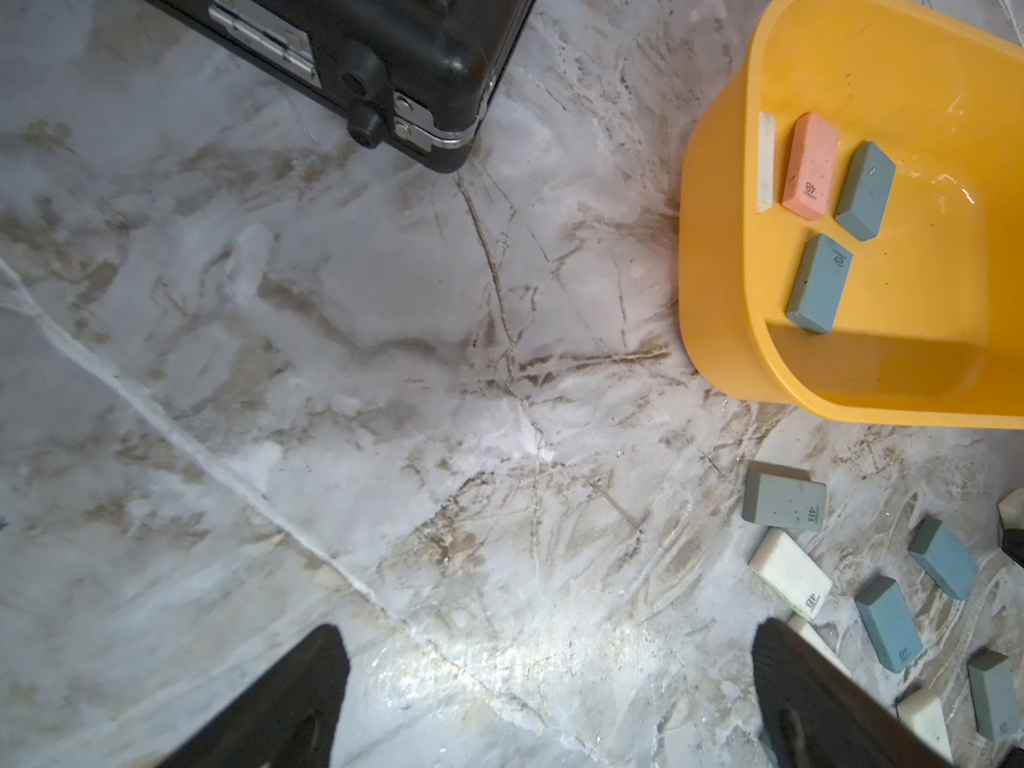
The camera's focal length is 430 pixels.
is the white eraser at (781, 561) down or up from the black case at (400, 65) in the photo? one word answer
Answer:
down
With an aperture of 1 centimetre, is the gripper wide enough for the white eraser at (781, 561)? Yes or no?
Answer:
No
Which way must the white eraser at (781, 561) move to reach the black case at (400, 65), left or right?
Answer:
left
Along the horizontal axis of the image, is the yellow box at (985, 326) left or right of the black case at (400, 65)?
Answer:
right
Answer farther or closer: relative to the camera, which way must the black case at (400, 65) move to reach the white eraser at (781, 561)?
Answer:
farther
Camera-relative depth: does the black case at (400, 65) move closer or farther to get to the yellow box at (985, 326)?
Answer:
farther
